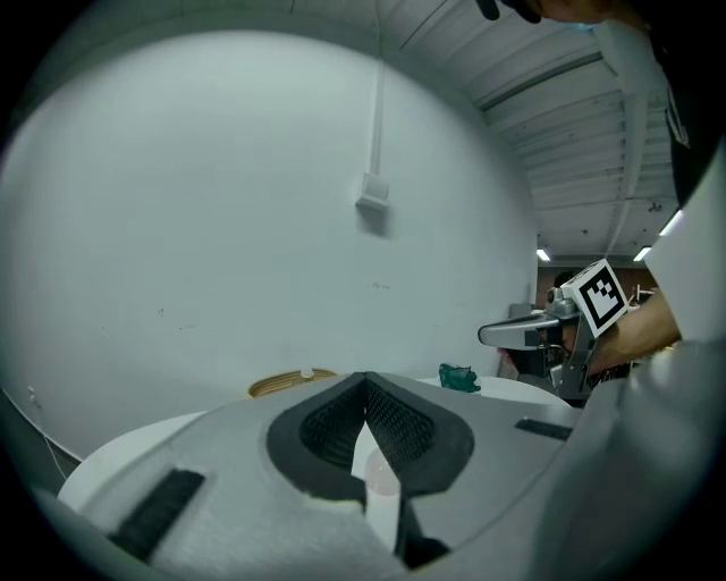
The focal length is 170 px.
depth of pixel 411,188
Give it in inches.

Depth: 21.0 in.

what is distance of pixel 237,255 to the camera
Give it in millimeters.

I'd estimate 334 mm.

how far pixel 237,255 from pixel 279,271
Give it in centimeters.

It's about 10.5 cm.

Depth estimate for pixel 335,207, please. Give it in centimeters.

It's about 42.7 cm away.

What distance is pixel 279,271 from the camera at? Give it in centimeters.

It's roughly 37.9 cm from the lens.

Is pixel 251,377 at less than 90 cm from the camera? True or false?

true

